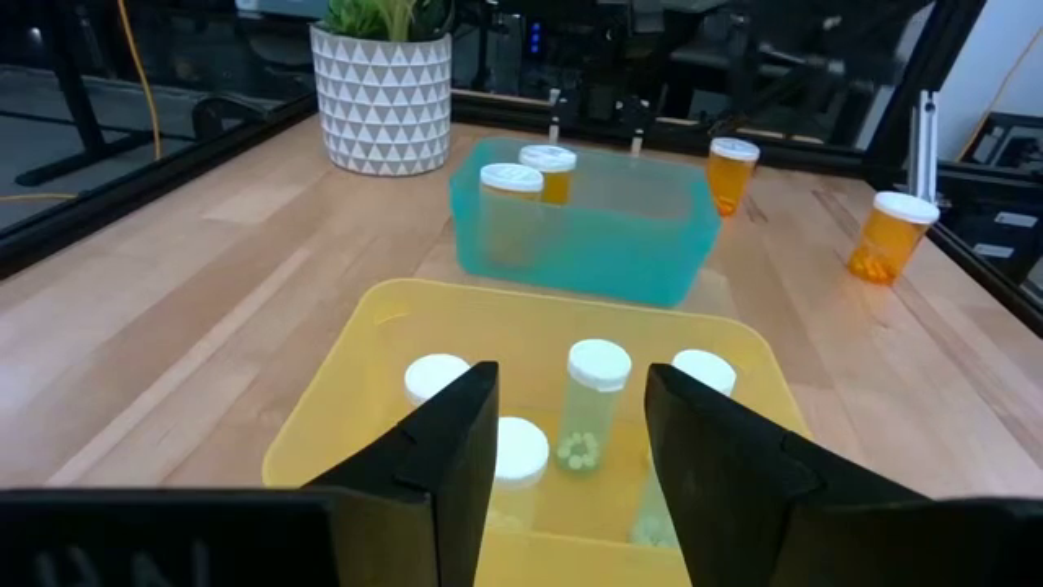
depth check: moving the green plant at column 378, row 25 to the small bottle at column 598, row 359, does it go closer to the camera or farther from it?
a: farther
b: closer
b: closer
Look at the small bottle: is the green plant to its left or its right in the photo?
a: right
b: left
b: left
At a 0.05 m opening, is the small bottle too wide for the gripper fingers?
a: No
b: Yes
a: No
With respect to the green plant, does the small bottle appear down or up in the frame?
a: up
b: down
b: down
